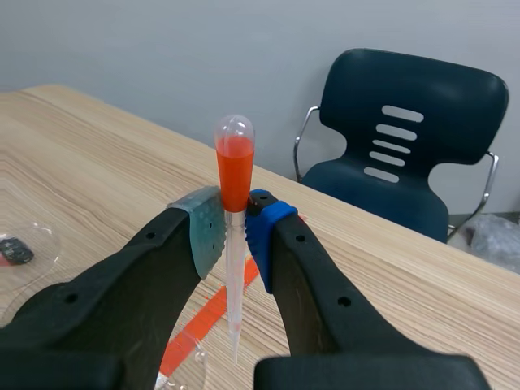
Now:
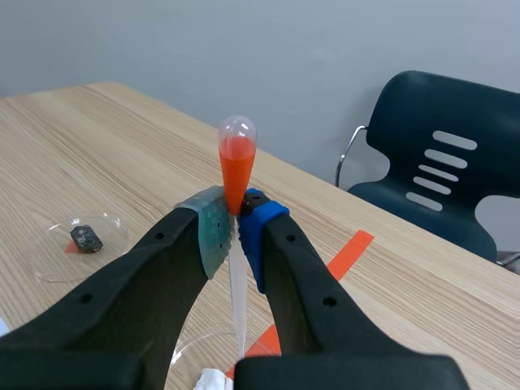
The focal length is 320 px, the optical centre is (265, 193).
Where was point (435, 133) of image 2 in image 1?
[383, 108]
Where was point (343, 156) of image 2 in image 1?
[298, 138]
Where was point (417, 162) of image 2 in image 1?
[370, 138]
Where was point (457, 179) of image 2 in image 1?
[409, 151]
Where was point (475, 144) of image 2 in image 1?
[422, 116]
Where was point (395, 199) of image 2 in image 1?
[354, 175]
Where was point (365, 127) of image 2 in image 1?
[317, 108]
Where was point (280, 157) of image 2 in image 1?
hidden
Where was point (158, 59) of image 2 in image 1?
[102, 55]
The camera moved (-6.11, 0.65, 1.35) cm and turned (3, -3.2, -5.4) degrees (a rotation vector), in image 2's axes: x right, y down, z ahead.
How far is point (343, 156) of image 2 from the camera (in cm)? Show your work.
In image 1: (298, 138)
Lens distortion: small
With the camera's turn undone = (298, 138) rotated by (-3, 3.2, 5.4) degrees = (320, 159)
Disparity in x = 320 - 343 = -23 px
Pixels from centre = 320 - 265 = 55 px
Depth = (focal length * move right - pixels from centre * move ahead) / disparity = (320 * (-6.11) - 55 * 1.35) / (-23) = (-1955.2 - 74.25) / (-23) = -2029.45 / (-23) = 88.2 cm
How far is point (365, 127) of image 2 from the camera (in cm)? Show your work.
In image 1: (317, 108)
Lens distortion: small
With the camera's turn undone = (317, 108) rotated by (-3, 3.2, 5.4) degrees = (342, 131)
Disparity in x = 342 - 365 = -23 px
Pixels from centre = 342 - 265 = 77 px
Depth = (focal length * move right - pixels from centre * move ahead) / disparity = (320 * (-6.11) - 77 * 1.35) / (-23) = (-1955.2 - 103.95) / (-23) = -2059.15 / (-23) = 89.5 cm
